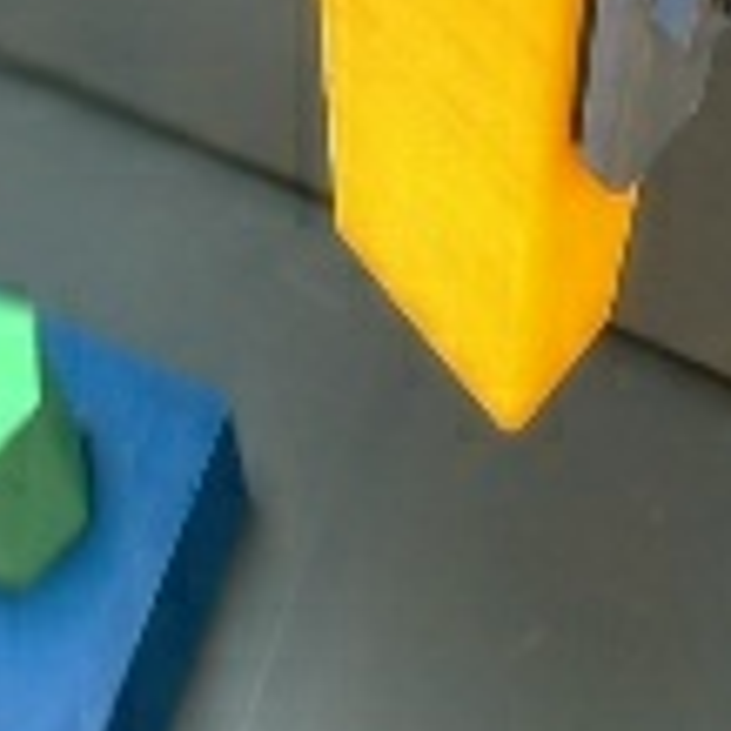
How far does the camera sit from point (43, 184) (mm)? 413 millimetres
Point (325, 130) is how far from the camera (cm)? 39.1 centimetres
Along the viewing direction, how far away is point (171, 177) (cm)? 41.2 centimetres
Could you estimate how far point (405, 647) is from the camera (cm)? 33.9 centimetres
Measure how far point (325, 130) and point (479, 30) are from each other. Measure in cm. 26.6 centimetres
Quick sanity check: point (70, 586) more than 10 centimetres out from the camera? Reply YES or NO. YES
